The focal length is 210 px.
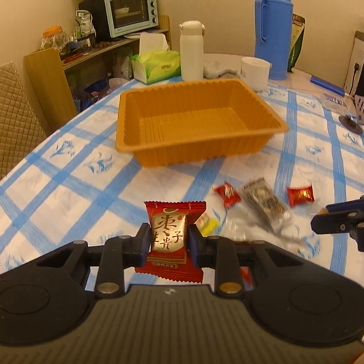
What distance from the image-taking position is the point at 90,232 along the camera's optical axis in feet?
0.877

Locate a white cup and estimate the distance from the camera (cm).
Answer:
(255,73), 48.7 cm

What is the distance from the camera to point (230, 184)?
316 mm

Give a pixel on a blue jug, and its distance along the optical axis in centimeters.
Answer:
(273, 36), 50.9 centimeters

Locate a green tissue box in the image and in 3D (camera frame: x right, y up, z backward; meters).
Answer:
(157, 66), at (-0.070, 0.344, -0.551)

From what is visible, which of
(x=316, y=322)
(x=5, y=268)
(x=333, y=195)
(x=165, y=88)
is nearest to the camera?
(x=316, y=322)

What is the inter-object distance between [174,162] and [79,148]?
0.206 metres

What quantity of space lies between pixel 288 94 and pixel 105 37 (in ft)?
3.471

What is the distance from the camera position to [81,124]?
1.468 ft

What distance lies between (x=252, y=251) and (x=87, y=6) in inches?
56.34

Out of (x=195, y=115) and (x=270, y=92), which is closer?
(x=195, y=115)

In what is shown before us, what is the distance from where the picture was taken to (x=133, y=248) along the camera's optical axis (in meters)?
0.097

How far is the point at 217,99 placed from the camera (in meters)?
0.449

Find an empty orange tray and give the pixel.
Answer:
[130,131]

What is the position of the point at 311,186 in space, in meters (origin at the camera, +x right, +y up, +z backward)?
(0.206, -0.008, -0.287)

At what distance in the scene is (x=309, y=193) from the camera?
280 mm

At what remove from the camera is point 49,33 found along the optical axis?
725mm

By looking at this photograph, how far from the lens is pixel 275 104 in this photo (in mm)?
487

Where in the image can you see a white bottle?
(191, 51)

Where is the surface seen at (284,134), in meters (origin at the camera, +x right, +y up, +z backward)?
(0.217, 0.098, -0.397)

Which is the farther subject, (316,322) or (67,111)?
(67,111)

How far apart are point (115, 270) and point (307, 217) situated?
0.293m
